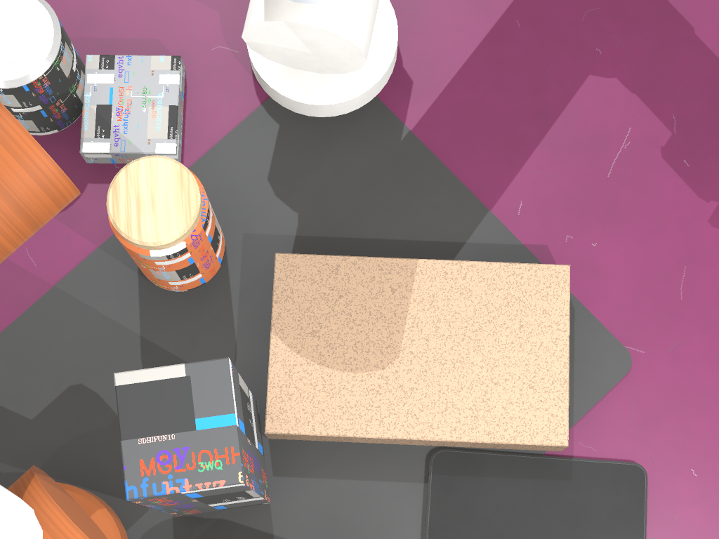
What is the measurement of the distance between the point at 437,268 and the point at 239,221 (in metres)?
0.16

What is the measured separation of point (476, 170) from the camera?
1025mm

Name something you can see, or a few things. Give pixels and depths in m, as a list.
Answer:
- jar [166, 222]: 0.873 m

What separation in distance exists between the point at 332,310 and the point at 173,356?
12.7 cm

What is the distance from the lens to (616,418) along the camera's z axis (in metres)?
0.98

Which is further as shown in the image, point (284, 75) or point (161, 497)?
point (284, 75)

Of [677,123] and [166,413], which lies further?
[677,123]

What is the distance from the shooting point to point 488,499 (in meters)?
0.96

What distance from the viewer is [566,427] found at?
94.1cm

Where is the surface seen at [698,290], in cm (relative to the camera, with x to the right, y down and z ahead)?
(25.0, 1.5, 100.4)

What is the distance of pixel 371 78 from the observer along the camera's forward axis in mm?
1003

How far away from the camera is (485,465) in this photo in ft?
3.17

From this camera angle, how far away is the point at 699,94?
3.403ft

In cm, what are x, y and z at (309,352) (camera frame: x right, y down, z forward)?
(-3.5, 5.8, 95.4)

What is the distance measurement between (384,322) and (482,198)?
5.23 inches

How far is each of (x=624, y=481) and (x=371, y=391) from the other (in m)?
0.19

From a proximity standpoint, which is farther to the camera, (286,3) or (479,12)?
(479,12)

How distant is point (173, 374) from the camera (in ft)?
2.54
